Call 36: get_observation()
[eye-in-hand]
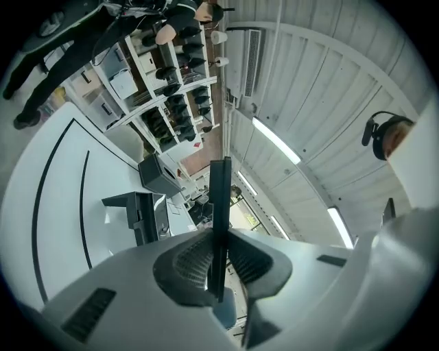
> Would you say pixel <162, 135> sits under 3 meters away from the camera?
Yes.
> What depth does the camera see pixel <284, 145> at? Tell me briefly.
1.61 meters.
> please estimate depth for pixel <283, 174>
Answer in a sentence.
The depth is 2.55 meters.
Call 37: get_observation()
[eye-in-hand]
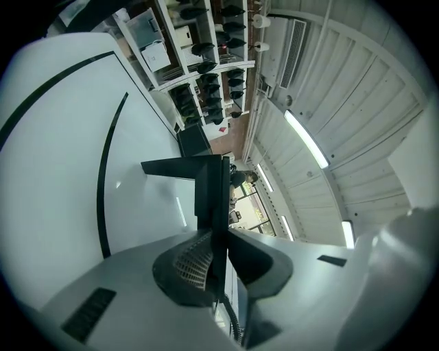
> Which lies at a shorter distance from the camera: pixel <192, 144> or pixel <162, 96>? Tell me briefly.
Going with pixel <192, 144>.
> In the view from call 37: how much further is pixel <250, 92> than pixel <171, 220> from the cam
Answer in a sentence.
Pixel <250, 92> is farther by 2.11 meters.
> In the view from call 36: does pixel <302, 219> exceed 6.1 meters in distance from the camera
No.
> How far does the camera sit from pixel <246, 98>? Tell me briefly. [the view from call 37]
Roughly 2.41 meters.
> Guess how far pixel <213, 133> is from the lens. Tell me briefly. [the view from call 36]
Somewhere near 3.41 meters.
